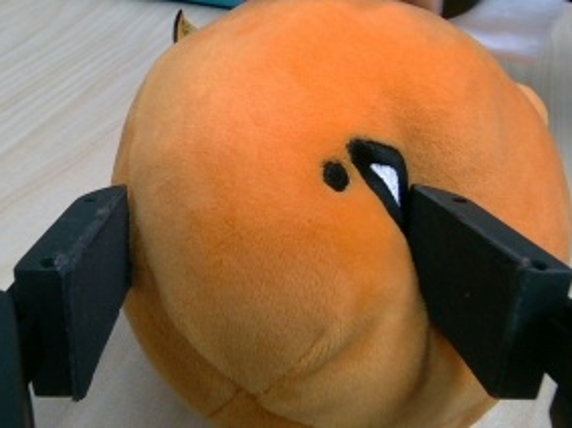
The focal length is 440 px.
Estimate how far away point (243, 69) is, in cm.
8.6
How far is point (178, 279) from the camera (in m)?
0.078
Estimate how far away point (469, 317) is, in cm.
7.2
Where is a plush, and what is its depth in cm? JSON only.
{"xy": [328, 99], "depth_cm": 8.5}
